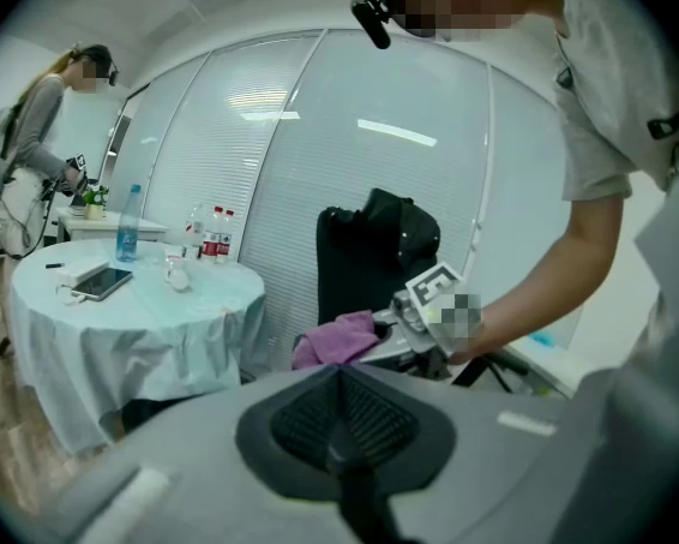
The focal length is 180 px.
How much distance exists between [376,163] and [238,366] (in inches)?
37.92

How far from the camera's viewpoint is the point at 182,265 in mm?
367

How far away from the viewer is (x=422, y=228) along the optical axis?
2.029ft

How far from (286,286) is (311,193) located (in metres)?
0.48

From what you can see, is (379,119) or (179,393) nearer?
(179,393)

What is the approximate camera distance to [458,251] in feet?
2.64

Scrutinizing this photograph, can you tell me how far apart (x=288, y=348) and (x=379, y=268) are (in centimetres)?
70.2

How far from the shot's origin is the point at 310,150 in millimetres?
826

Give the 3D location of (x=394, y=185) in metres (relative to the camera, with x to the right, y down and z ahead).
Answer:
(0.262, -0.412, 0.805)

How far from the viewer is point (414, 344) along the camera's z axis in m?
0.20

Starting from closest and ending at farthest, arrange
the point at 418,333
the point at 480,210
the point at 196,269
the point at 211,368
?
the point at 418,333
the point at 211,368
the point at 196,269
the point at 480,210

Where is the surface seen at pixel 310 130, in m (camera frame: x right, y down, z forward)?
(-0.147, -0.754, 0.814)

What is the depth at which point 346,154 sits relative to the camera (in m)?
0.81

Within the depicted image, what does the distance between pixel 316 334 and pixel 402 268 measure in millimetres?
458

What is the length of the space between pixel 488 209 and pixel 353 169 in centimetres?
72.2

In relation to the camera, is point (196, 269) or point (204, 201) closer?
point (196, 269)

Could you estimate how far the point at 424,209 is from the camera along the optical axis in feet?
2.63

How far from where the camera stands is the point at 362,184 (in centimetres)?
81.9

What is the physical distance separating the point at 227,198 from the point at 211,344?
3.003ft

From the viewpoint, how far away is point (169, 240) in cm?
95.6

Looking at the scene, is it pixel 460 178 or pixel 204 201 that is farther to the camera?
pixel 204 201

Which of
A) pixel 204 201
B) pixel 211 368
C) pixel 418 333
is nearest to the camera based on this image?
pixel 418 333

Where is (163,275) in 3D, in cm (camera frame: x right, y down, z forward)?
(-48.2, 0.7, 37.4)
